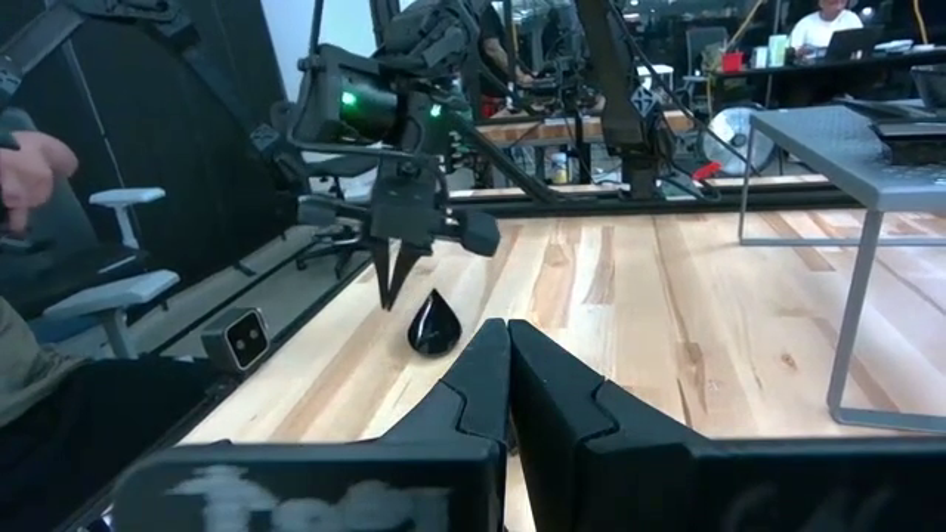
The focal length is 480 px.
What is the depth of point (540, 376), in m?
0.078
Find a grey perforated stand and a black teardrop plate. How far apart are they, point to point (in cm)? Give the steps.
Grey perforated stand: at (872, 176), depth ≈ 26.5 cm
Black teardrop plate: at (430, 321), depth ≈ 42.8 cm
Difference in the image plane ≈ 27.8 cm
Depth difference = 42.8 − 26.5 = 16.3 cm
Straight-line distance = √(difference in the image plane² + depth difference²) = √(27.8² + 16.3²) = 32.2 cm
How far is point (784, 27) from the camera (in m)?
3.176
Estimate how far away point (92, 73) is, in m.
2.199
